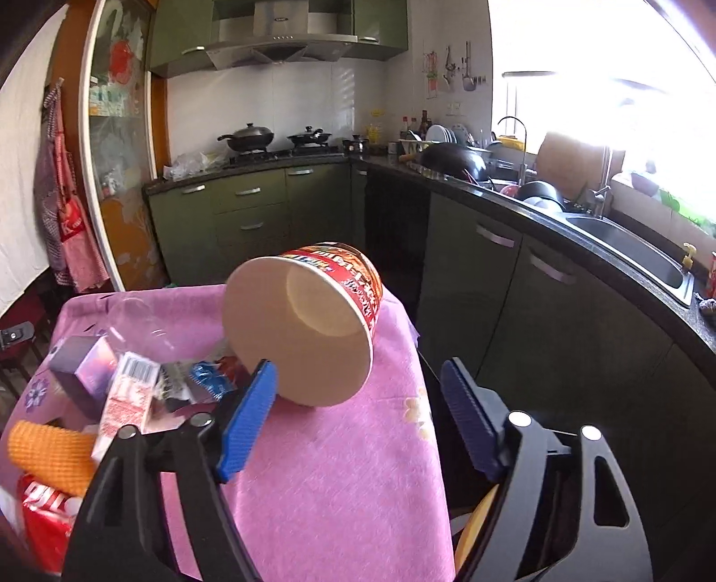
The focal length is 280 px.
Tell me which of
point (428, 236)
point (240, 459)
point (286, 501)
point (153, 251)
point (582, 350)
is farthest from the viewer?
point (153, 251)

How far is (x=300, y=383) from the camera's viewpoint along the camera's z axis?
190 millimetres

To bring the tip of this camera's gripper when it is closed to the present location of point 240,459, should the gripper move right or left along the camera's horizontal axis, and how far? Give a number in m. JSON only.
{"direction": "left", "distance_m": 0.035}

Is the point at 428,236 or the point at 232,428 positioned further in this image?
the point at 428,236

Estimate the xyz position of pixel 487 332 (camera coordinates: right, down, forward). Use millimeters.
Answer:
(388, 108, 723)

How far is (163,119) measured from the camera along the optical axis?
129.5 centimetres

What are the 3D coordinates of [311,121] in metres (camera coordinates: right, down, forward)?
(-0.306, -1.259, 1.694)

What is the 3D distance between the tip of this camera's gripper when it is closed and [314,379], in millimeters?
67

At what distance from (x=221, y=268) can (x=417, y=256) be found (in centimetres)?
118.1

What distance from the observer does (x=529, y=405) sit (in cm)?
57.1

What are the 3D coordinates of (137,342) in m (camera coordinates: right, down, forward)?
(-0.287, 0.062, 0.276)

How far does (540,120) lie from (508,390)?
1171 millimetres

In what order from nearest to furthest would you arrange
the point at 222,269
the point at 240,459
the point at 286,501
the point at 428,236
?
1. the point at 240,459
2. the point at 286,501
3. the point at 428,236
4. the point at 222,269

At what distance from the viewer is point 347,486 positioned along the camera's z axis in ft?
0.53

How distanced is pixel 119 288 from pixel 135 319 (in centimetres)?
91.3

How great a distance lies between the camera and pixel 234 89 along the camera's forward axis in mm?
1398

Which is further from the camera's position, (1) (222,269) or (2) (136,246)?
(1) (222,269)

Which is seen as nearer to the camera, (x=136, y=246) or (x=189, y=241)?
(x=136, y=246)

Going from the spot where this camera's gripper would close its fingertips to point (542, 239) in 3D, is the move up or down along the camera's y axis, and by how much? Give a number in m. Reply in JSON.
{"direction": "up", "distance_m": 0.156}

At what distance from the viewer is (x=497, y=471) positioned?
0.192 feet

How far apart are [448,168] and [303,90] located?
1436 millimetres

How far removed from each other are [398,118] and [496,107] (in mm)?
884

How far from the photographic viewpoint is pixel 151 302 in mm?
312

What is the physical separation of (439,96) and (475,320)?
142.4 cm

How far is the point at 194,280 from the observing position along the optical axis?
153.2 cm

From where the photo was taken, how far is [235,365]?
21.5 cm

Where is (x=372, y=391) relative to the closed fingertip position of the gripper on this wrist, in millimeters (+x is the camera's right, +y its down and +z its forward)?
(16, 49, 104)
